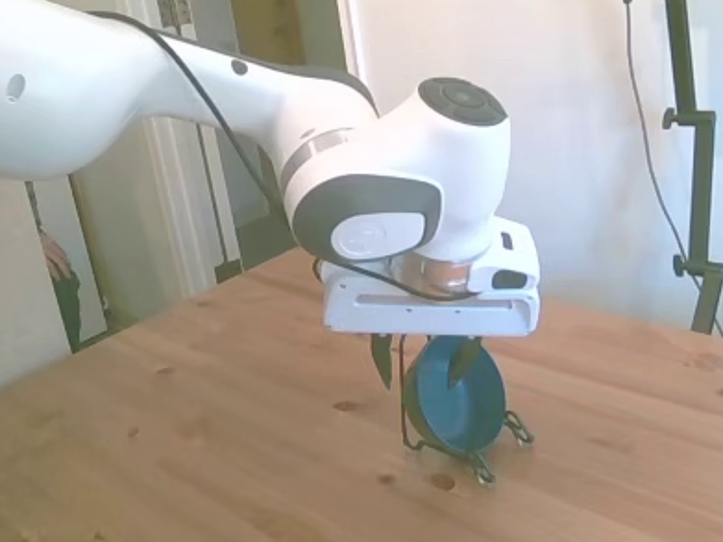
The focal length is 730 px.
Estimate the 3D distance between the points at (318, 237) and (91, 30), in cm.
20.1
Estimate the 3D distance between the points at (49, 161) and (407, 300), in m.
0.34
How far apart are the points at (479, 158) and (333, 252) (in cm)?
12.6
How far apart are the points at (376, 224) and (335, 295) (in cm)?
14.7
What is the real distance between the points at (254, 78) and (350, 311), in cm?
22.7
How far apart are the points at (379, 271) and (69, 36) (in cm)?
32.3
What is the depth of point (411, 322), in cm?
66.5
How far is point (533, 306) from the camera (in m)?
0.65
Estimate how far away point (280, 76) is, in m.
0.59
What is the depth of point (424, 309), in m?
0.66
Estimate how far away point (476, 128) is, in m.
0.52
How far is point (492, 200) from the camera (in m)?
0.56
